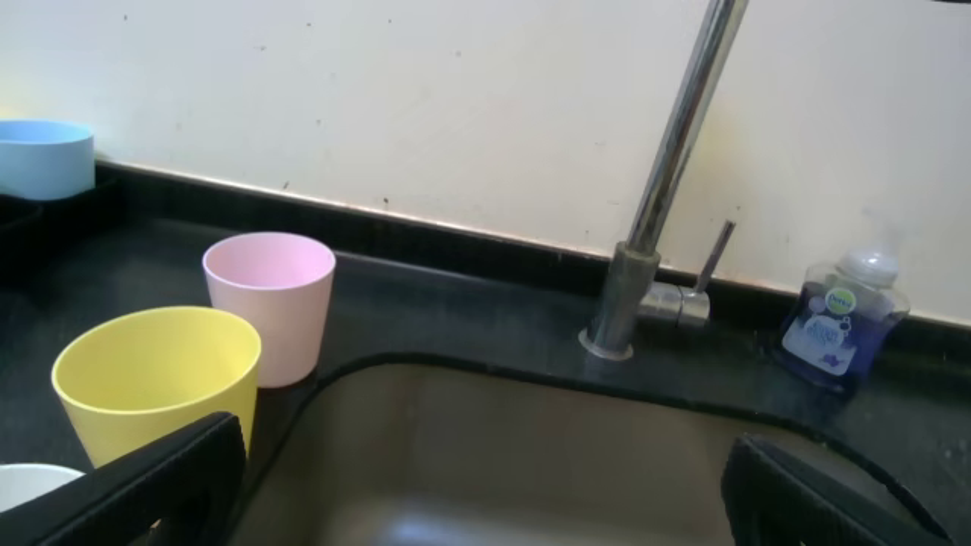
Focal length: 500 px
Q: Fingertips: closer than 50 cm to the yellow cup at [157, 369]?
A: yep
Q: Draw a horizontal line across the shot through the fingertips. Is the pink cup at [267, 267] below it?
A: nope
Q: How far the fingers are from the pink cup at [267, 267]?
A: 27.8 cm
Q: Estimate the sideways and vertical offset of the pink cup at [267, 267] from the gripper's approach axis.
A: left 14.9 cm; down 7.8 cm
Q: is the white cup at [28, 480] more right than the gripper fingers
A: nope
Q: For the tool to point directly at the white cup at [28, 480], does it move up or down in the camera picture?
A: down
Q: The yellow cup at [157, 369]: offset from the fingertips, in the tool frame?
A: left 17.1 cm; down 8.8 cm; forward 12.5 cm
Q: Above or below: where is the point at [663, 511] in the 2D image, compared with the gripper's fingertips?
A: below
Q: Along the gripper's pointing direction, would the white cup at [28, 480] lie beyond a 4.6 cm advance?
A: yep
